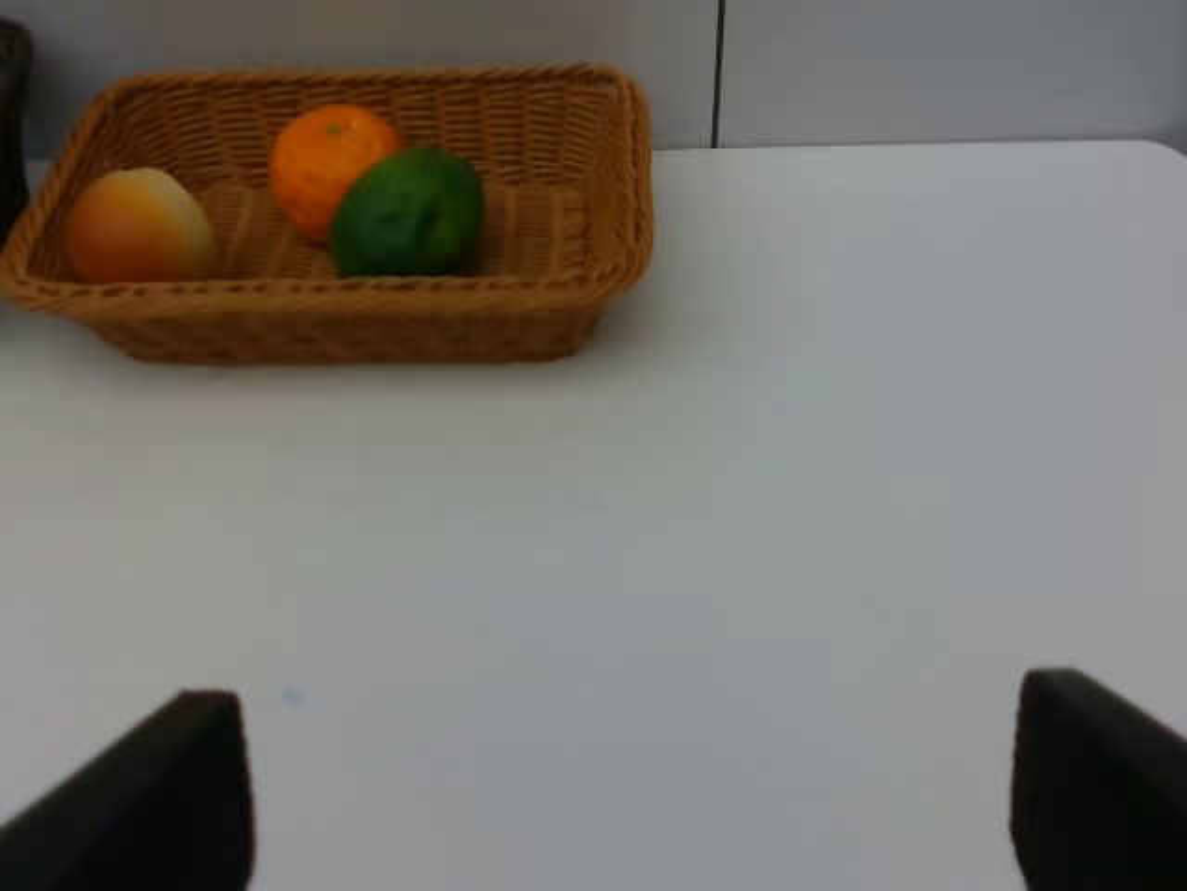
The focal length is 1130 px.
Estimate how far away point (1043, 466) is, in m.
0.497
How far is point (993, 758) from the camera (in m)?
0.404
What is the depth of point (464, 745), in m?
0.413
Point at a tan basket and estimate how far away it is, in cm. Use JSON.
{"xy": [371, 325], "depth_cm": 51.9}
